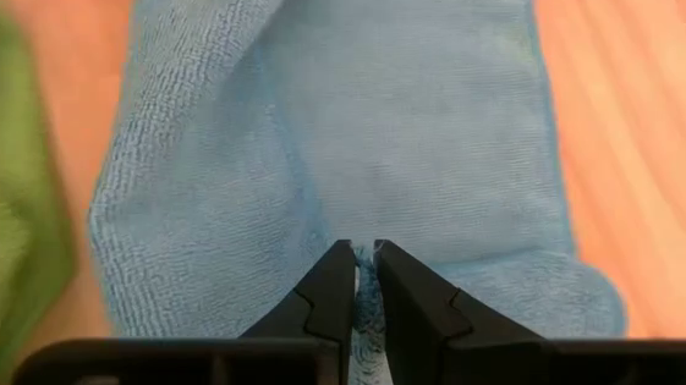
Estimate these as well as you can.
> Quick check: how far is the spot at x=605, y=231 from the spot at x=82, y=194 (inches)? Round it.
9 inches
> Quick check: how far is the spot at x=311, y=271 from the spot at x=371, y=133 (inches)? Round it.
4 inches
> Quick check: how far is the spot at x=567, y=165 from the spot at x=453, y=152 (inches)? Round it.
2 inches
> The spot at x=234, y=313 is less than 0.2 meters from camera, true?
yes
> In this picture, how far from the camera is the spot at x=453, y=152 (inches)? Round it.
7 inches
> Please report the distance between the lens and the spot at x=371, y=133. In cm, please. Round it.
17 centimeters
